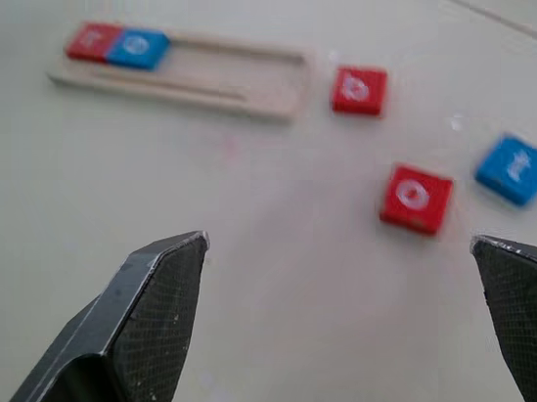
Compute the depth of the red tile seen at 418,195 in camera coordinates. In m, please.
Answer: 0.189 m
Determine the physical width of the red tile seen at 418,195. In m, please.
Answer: 0.029 m
